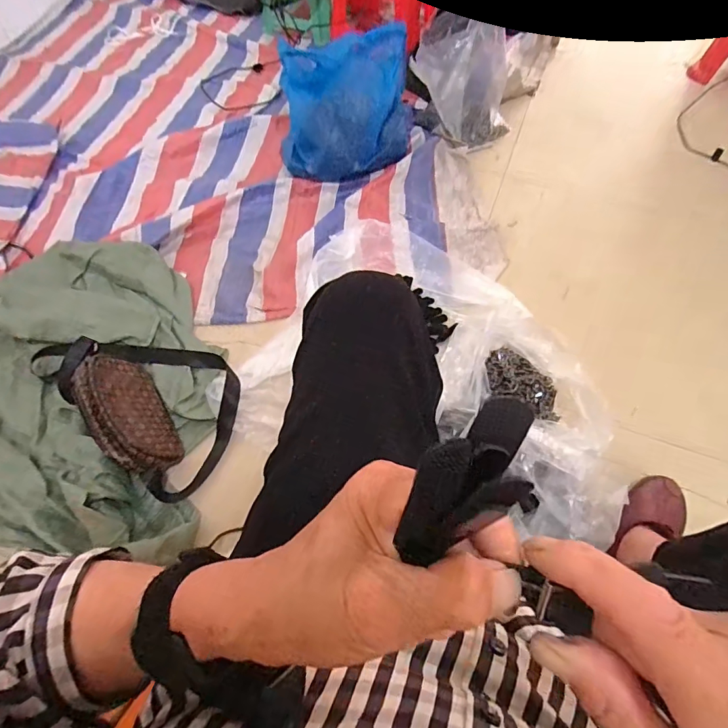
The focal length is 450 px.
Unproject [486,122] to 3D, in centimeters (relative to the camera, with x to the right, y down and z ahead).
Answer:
(33.3, -65.6, 122.1)

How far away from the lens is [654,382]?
97.7 centimetres

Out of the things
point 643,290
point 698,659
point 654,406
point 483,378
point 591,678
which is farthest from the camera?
point 643,290

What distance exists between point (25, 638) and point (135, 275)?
910mm

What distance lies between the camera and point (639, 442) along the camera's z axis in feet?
2.978

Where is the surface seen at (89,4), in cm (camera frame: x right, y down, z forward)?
(-102.1, -133.6, 166.9)

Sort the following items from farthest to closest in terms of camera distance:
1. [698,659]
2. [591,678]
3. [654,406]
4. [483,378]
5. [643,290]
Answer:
[643,290] → [654,406] → [483,378] → [591,678] → [698,659]

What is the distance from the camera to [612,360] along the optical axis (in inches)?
39.83

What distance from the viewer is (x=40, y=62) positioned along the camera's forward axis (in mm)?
1484

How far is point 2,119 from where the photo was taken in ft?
4.545

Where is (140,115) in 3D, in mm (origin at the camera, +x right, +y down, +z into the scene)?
(-667, -741, 1339)

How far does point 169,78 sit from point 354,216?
0.890 m

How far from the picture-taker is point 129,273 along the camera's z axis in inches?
39.22

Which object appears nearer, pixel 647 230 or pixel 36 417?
pixel 36 417

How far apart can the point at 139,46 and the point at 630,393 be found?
6.003 ft

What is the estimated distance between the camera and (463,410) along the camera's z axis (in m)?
0.839

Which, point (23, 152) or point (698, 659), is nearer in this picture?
point (698, 659)

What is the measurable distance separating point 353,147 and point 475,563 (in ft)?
3.600

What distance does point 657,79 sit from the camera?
1.391 m

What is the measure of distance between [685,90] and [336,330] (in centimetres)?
157.4

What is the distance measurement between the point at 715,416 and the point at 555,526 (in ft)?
1.705

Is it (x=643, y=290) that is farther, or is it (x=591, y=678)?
(x=643, y=290)

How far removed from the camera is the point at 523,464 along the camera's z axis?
706 mm
